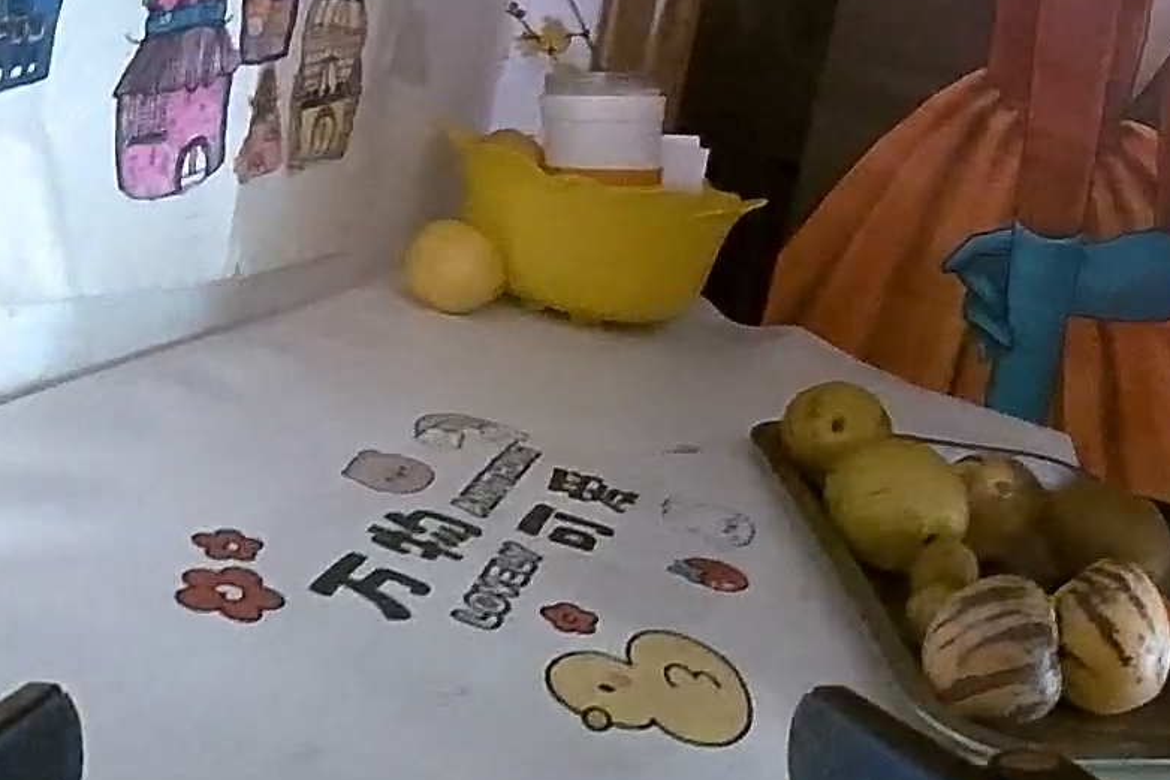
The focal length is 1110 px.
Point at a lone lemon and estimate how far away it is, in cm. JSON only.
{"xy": [452, 268], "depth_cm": 66.0}
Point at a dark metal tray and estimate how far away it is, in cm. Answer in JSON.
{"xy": [1122, 737], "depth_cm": 30.3}
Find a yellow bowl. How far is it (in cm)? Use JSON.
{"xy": [602, 250], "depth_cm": 67.3}
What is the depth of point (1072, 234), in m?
0.904
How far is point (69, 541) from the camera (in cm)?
31.5
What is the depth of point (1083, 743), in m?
0.290
